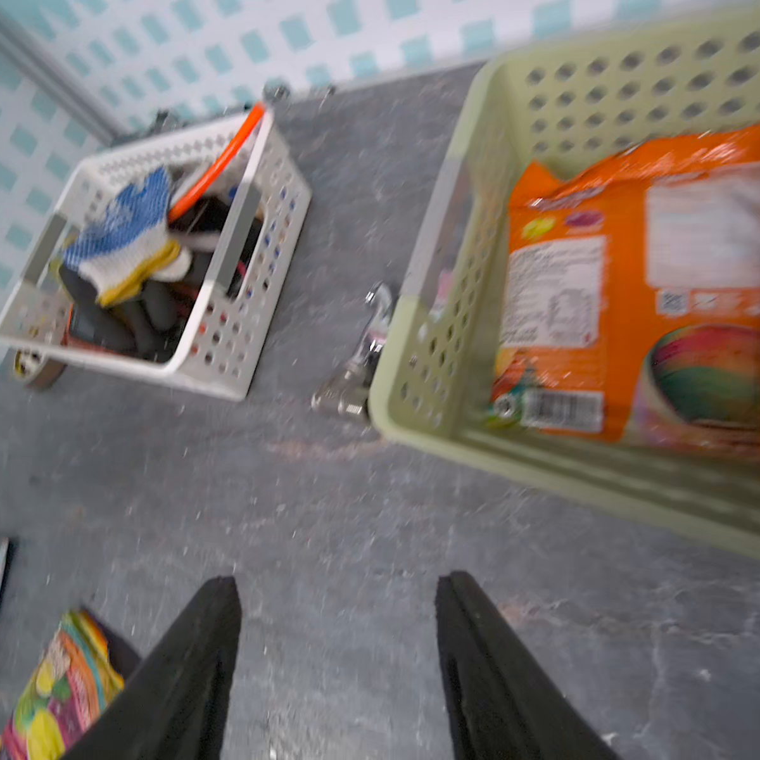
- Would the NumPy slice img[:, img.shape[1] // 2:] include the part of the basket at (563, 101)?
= yes
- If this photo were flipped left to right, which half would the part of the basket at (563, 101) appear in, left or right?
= left
